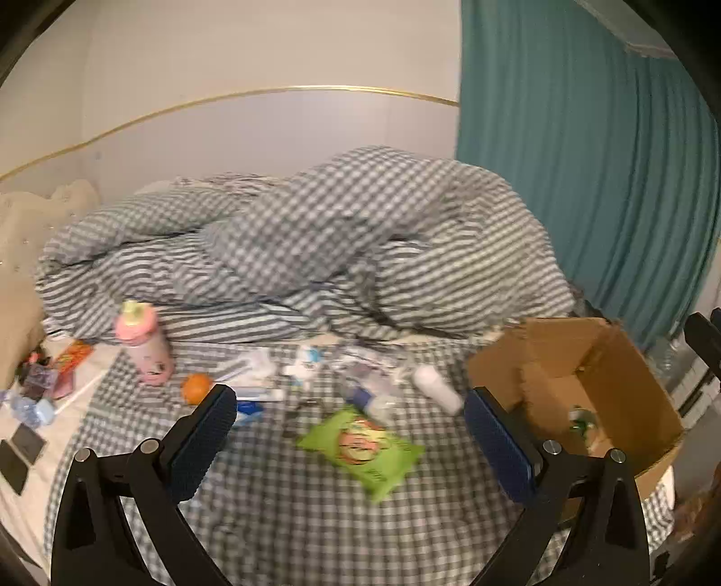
whats closer to the camera the green snack packet @ <361, 449> or the heaped striped duvet @ <316, 244>
=> green snack packet
distance camera the pink bottle @ <142, 345>
Answer in millimetres.
=> 362
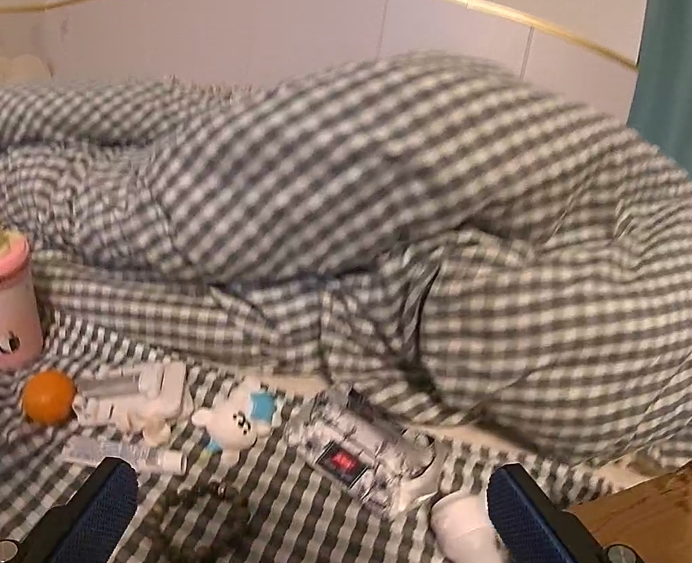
whats closer to the camera point <561, 419> or point <117, 231>
=> point <561, 419>
distance camera point <319, 319>
Answer in millimetres.
=> 422
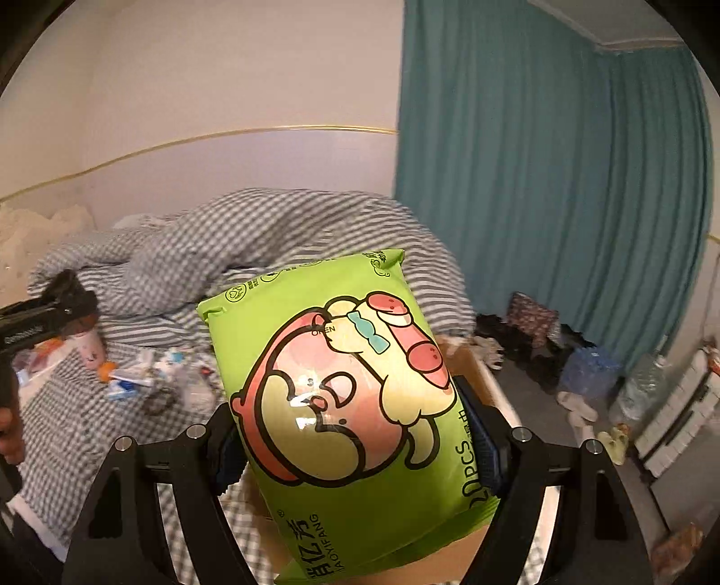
whats closer to the camera point <472, 435> or point <271, 246>
=> point <472, 435>
distance camera point <275, 194>
Answer in millimetres.
=> 553
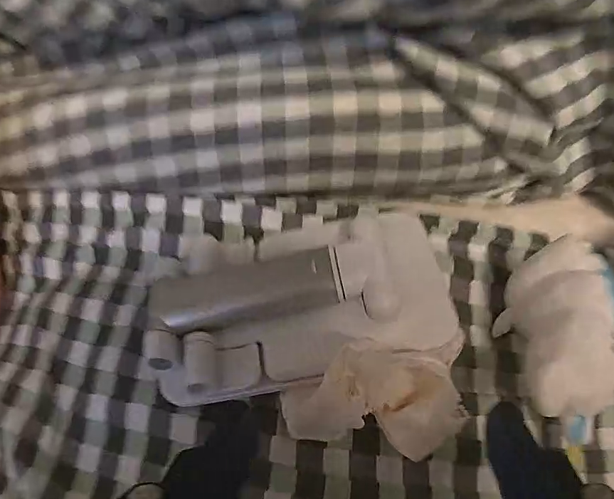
whats closer to the camera the crumpled tissue @ <380, 398> or point <124, 342>
=> crumpled tissue @ <380, 398>
distance camera the white plush toy @ <569, 332>
Answer in millimetres.
=> 125
